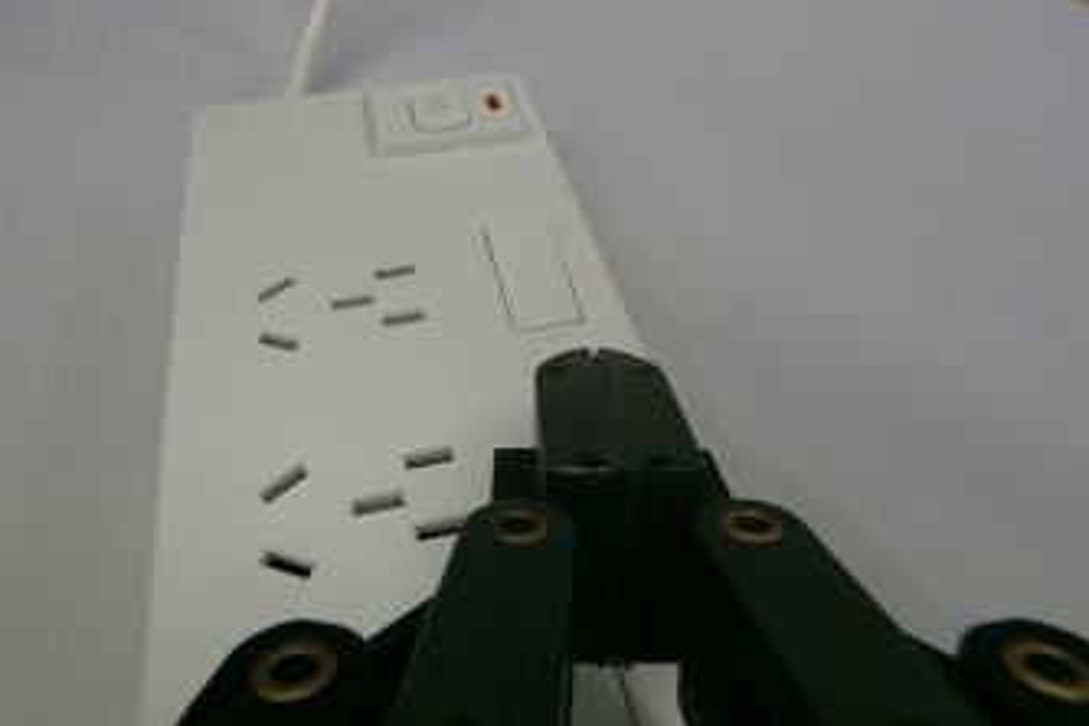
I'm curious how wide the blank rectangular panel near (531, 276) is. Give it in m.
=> 0.014
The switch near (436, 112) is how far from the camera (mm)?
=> 171
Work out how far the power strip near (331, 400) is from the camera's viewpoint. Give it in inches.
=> 4.8
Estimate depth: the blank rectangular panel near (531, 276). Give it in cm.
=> 14.1
